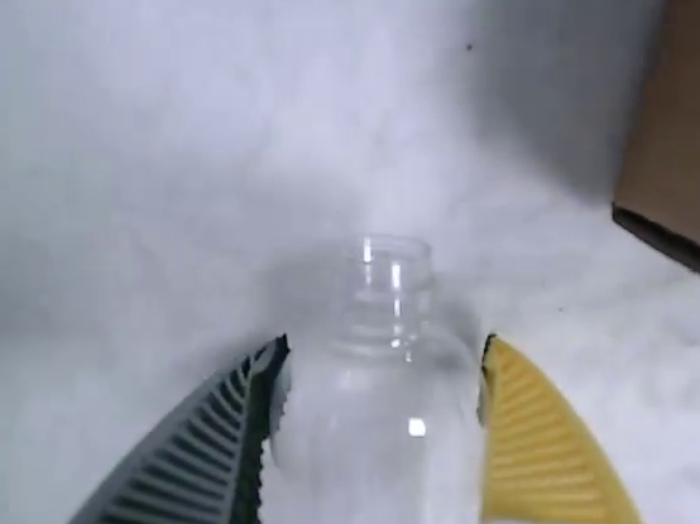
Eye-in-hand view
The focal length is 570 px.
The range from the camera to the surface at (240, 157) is 124 mm.
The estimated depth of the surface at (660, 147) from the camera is 108 mm.
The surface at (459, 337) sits 130 mm from the camera.
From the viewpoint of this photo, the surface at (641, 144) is 116 mm away.
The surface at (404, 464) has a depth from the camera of 132 mm.
